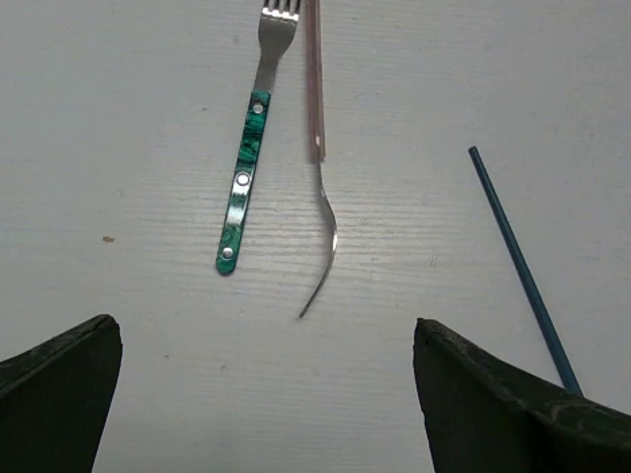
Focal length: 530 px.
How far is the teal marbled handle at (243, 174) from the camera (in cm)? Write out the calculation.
Real size ~ 11.5 cm
Edges: (223, 274), (261, 92)
Apparent size = sqrt((261 - 223)**2 + (274 - 92)**2) = 186 px
Depth = focal length * real size / apparent size = 530 * 11.5 / 186 = 32.8 cm
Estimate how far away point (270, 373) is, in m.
0.314
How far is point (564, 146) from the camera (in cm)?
34.2
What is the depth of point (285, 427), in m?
0.310
